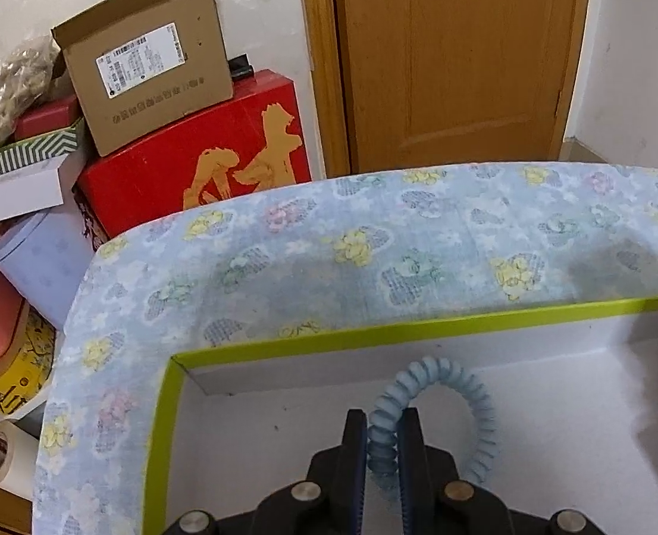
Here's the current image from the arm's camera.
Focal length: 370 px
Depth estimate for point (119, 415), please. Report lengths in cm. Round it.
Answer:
The z-distance from the camera to point (119, 415) is 16 cm.
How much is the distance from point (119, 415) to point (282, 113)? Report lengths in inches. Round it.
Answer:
Point (119, 415) and point (282, 113) sit about 22 in from each other.
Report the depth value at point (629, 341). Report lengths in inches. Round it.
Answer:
Measured from the camera, point (629, 341) is 5 in away.
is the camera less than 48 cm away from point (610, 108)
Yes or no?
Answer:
no
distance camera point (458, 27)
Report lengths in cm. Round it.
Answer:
The distance from the camera to point (458, 27) is 72 cm.
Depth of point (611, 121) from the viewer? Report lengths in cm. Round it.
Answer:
The camera sees point (611, 121) at a depth of 93 cm.
